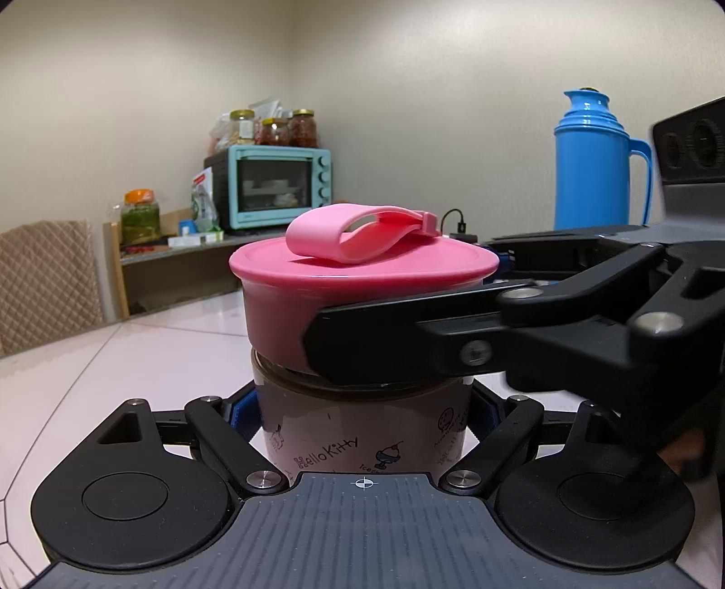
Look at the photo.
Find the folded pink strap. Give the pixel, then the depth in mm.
x=363, y=236, 88 millimeters
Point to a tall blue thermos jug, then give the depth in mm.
x=598, y=168, 357 millimeters
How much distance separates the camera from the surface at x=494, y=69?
The depth of the surface at x=494, y=69 is 809 millimeters.
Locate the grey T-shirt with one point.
I don't see any grey T-shirt in this image.
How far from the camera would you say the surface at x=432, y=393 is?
The distance between the lens and the surface at x=432, y=393 is 85 millimeters.
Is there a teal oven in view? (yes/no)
yes
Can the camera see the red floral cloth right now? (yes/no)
no
